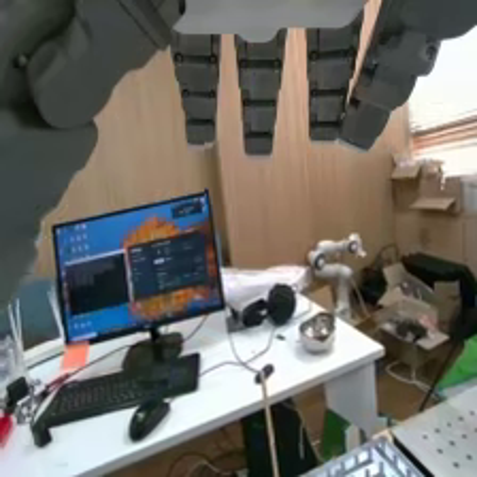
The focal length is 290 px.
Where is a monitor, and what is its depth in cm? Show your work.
Pixel: (145, 267)
Edge pixels: (57, 286), (216, 253)
Size in the image = √((216 − 57)² + (286 − 253)²) = 162 px
Actual size ≈ 54.7 cm
Depth = focal length × actual size ÷ size in the image = 290 × 54.7 ÷ 162 = 97.9 cm
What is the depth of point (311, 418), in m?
1.828
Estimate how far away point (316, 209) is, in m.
2.936
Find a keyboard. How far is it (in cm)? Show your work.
Pixel: (73, 401)
Edge pixels: (47, 407), (197, 372)
Size in the image = √((197 − 47)² + (407 − 372)²) = 154 px
Actual size ≈ 43.6 cm
Depth = focal length × actual size ÷ size in the image = 290 × 43.6 ÷ 154 = 82.1 cm
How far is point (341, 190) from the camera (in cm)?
303.7
